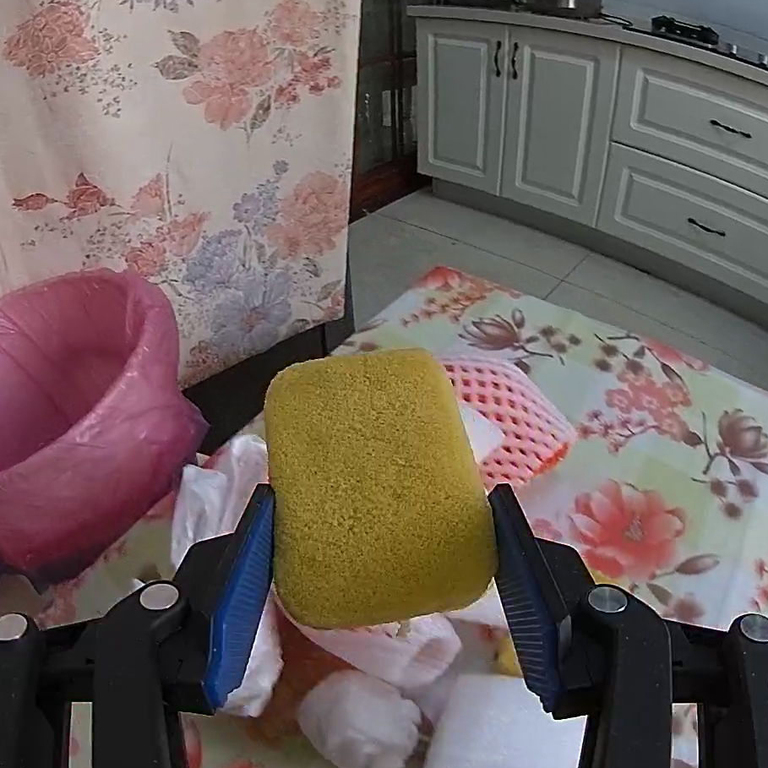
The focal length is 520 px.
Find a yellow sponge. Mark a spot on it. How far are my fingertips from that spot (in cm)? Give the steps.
Where the fingertips would meet: pixel (386, 515), depth ≈ 12.9 cm
Yellow sponge: pixel (385, 531), depth ≈ 10.6 cm
Forward = object depth - fingertip depth = 10.6 - 12.9 = -2.3 cm
Right of the fingertips ≈ 0.0 cm
Down from the fingertips ≈ -0.3 cm
Straight-line distance = √(forward² + right² + down²) = √((-2.3)² + 0.0² + (-0.3)²) = 2.3 cm
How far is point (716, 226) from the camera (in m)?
1.295
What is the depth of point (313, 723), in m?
0.187
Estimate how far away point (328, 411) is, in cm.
12.4
